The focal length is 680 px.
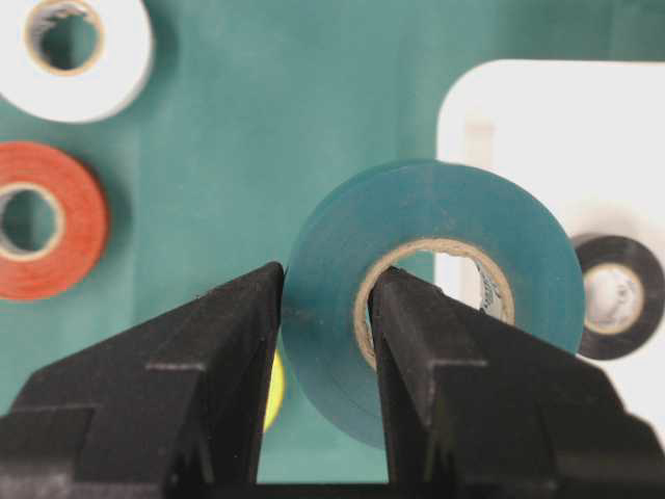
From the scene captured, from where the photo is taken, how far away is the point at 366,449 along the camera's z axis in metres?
0.37

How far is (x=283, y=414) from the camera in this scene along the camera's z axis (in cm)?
36.1

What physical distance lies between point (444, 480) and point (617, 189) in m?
0.32

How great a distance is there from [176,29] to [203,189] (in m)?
0.08

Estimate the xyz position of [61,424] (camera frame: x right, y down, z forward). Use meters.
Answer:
(-0.031, 0.019, 0.079)

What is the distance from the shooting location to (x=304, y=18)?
331 millimetres

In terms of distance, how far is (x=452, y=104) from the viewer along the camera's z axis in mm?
306

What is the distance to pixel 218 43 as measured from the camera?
32.7cm

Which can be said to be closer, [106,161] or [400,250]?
[400,250]

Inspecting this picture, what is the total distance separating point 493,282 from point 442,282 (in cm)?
17.1

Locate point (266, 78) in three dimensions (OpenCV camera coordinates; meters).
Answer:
(-0.030, -0.089, 0.333)

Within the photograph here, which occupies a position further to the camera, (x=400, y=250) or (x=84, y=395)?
(x=400, y=250)

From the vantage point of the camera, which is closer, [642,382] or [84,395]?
[84,395]

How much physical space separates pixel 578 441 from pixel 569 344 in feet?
0.26

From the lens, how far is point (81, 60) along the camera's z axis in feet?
1.05

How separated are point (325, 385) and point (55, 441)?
81 millimetres

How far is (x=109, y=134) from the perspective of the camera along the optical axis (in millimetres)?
326

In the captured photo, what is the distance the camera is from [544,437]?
0.08 m

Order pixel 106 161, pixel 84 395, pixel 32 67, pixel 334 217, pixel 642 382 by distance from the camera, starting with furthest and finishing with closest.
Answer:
pixel 642 382
pixel 106 161
pixel 32 67
pixel 334 217
pixel 84 395

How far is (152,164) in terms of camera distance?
1.088 feet

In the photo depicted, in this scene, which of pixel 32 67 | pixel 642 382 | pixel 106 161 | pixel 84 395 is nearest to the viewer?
pixel 84 395

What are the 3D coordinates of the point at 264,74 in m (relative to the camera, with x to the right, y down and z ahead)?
(-0.031, -0.091, 0.332)

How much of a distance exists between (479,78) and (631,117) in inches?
4.31
